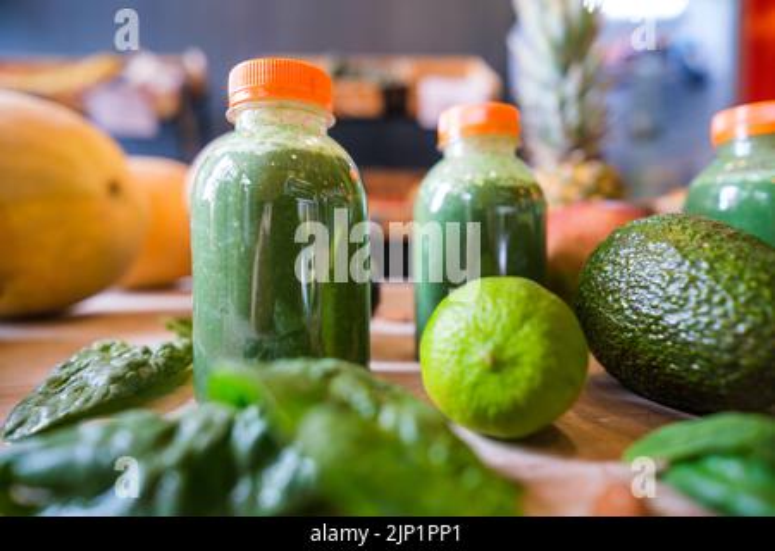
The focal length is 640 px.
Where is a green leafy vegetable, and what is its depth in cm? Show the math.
Position in the image: (369, 439)
Opposite edges: (221, 371), (514, 512)
Size in pixels = sqrt((514 - 221)**2 + (512 - 371)**2) = 325 px
Actual size ~ 8.8 cm
Depth = focal length * actual size / size in pixels = 640 * 8.8 / 325 = 17.3 cm
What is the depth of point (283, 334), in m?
0.24
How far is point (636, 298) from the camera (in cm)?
24.4
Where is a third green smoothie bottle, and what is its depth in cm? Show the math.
Position in the image: (479, 204)
Opposite edges: (419, 338), (498, 104)
Size in pixels = sqrt((498 - 419)**2 + (338 - 104)**2) = 247 px
Actual size ~ 11.5 cm
Depth = focal length * actual size / size in pixels = 640 * 11.5 / 247 = 29.8 cm
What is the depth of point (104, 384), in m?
0.23
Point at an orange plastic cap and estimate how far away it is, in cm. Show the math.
Position in the image: (279, 81)
Opposite edges: (229, 80), (331, 85)
Size in pixels = sqrt((331 - 229)**2 + (85 - 80)**2) = 102 px
Actual size ~ 3.8 cm
Depth = focal length * actual size / size in pixels = 640 * 3.8 / 102 = 23.8 cm
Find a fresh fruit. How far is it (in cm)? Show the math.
Position in the image: (503, 357)
Opposite edges: (421, 343), (584, 369)
Size in pixels = sqrt((584 - 421)**2 + (369 - 343)**2) = 165 px
Actual size ~ 5.6 cm
Depth = focal length * actual size / size in pixels = 640 * 5.6 / 165 = 21.7 cm
